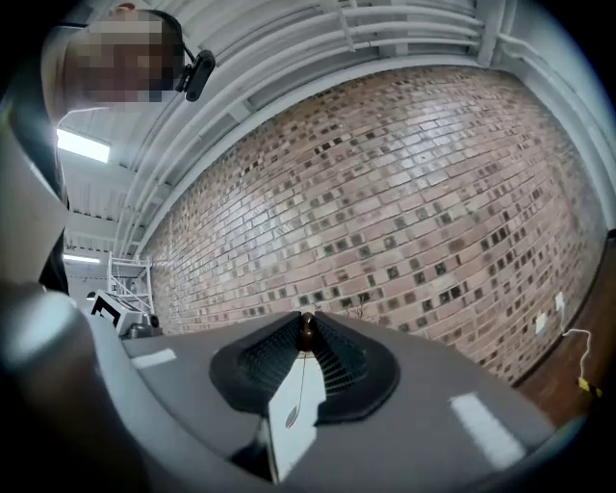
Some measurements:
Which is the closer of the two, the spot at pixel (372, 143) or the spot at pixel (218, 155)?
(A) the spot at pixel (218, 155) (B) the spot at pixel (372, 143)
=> (B) the spot at pixel (372, 143)
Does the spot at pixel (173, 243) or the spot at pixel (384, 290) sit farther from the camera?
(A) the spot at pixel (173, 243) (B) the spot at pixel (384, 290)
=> (A) the spot at pixel (173, 243)
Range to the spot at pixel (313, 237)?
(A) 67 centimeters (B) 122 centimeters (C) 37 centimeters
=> (A) 67 centimeters
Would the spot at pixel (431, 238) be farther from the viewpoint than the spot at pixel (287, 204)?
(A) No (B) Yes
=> (A) No
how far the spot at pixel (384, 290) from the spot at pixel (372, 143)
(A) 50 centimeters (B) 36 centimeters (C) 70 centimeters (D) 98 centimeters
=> (C) 70 centimeters
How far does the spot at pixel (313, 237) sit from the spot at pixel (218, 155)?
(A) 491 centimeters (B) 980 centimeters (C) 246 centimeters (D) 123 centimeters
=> (D) 123 centimeters
